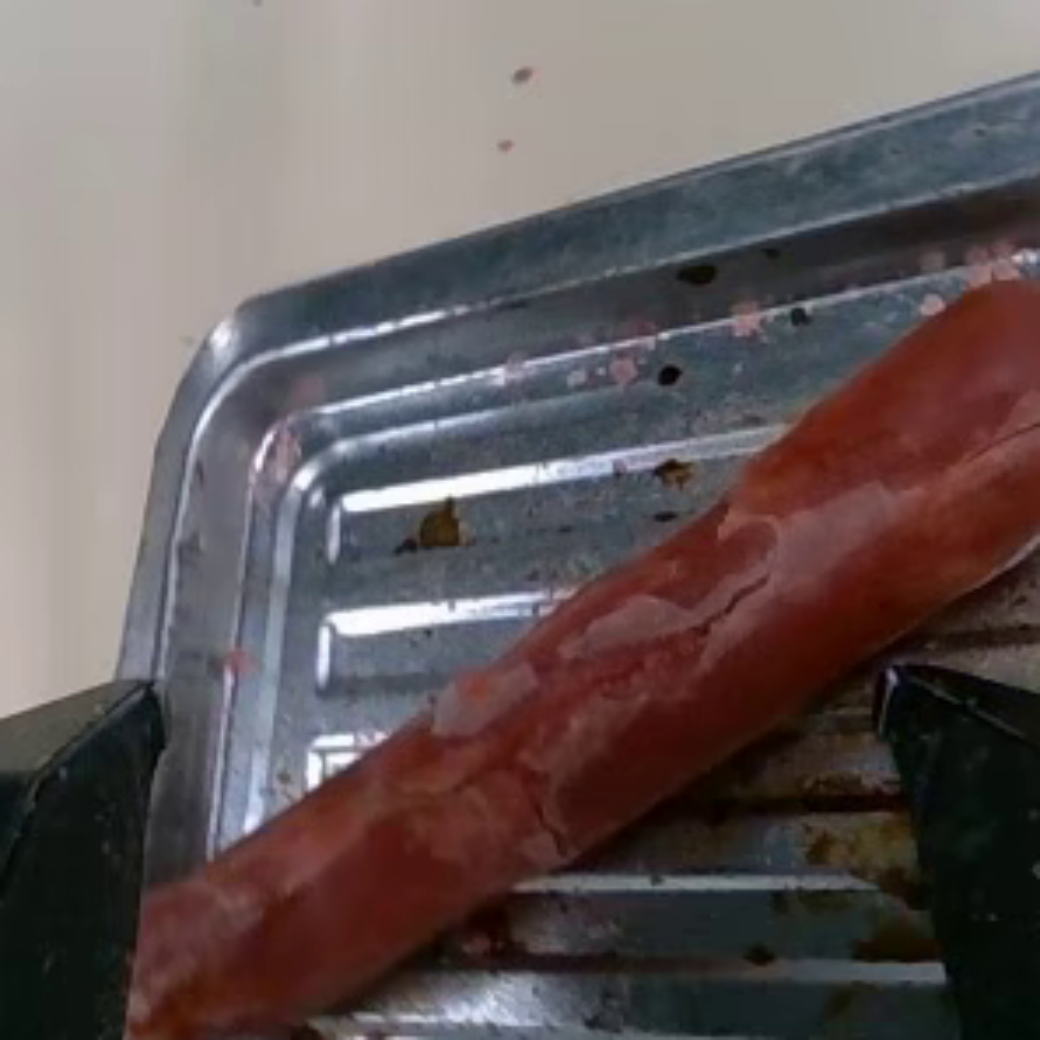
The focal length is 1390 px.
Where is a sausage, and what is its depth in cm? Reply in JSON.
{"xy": [943, 463], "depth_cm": 9.6}
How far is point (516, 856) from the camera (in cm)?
10.9
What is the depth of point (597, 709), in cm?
10.3
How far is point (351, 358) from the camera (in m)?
0.14
